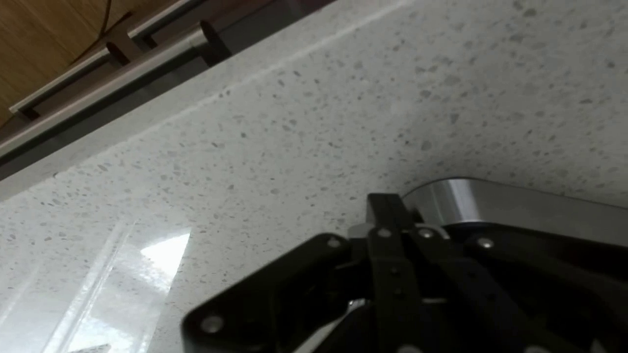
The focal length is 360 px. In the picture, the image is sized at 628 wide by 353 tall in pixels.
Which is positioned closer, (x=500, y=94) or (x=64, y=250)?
(x=500, y=94)

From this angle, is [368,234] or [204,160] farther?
[204,160]

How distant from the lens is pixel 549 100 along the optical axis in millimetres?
153

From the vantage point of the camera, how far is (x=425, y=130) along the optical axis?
0.543ft

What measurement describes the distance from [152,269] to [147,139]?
124mm

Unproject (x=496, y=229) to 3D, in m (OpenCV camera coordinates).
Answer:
(0.081, 0.023, 0.162)

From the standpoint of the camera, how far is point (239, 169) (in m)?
0.187

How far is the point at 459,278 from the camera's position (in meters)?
0.095

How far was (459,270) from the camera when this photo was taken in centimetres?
9.8

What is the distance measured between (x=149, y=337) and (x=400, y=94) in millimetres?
333

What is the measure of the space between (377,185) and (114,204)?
15.1 cm

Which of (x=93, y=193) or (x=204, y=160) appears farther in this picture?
(x=93, y=193)

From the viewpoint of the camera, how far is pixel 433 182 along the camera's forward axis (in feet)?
0.595

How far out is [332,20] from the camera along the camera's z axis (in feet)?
0.485

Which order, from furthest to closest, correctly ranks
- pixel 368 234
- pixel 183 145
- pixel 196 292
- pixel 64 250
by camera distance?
pixel 196 292
pixel 64 250
pixel 183 145
pixel 368 234

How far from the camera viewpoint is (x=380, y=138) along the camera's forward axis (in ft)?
0.556

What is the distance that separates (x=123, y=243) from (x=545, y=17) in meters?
0.256

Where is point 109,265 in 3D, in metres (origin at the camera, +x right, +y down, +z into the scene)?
(-0.147, 0.062, 0.256)

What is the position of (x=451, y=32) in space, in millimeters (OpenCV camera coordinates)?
(51, -55, 134)

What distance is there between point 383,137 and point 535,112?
66 mm

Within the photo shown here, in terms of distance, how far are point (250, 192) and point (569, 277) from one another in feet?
0.480

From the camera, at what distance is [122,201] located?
0.208 metres

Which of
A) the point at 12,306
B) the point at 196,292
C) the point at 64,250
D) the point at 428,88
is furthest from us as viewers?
the point at 12,306
